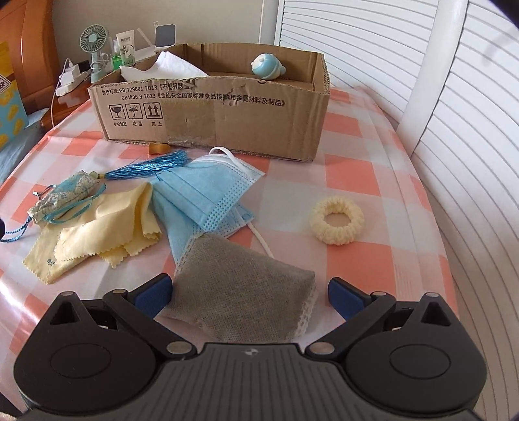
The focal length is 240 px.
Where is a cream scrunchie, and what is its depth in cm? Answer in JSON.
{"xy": [337, 235], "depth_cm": 17.0}
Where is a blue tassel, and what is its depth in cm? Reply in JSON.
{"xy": [146, 168], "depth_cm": 21.7}
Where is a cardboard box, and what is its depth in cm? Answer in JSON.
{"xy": [235, 110], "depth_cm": 19.8}
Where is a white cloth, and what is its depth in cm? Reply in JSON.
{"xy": [168, 66], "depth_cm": 27.4}
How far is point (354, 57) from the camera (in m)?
0.419
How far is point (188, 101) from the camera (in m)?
0.198
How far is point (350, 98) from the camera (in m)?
0.364
